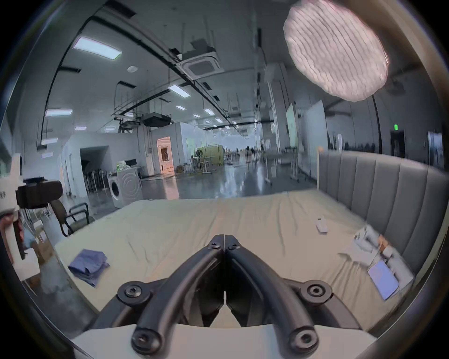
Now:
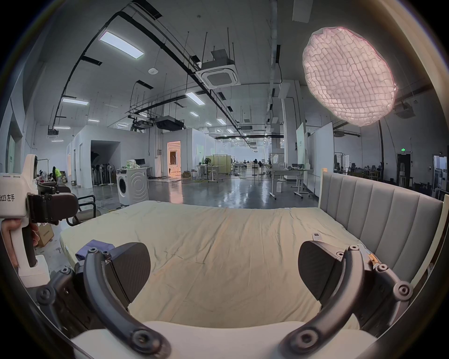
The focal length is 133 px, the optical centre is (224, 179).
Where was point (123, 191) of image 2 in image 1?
[117, 194]
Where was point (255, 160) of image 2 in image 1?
[247, 148]
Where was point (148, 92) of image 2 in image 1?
[132, 92]
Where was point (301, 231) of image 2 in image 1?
[302, 216]
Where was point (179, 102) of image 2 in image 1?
[164, 97]
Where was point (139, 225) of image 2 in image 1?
[131, 228]
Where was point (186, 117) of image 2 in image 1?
[173, 111]
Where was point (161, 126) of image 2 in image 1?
[148, 124]
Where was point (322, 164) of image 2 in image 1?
[316, 144]
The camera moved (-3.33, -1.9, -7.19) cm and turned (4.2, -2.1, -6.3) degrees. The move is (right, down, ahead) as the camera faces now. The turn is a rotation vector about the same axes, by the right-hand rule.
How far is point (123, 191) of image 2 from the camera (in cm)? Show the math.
Match in image 1: (117, 194)
Lens distortion: too large to triangulate
Estimated depth ≈ 245.1 cm
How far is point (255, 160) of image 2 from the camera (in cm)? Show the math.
Match in image 1: (247, 148)
Lens distortion: small
With the camera's turn undone = (247, 148) rotated by (-4.2, 2.1, 6.3) degrees = (254, 161)
Parallax in x = 254 − 255 = -1 px, too small to triangulate
Estimated depth ≈ 719.9 cm
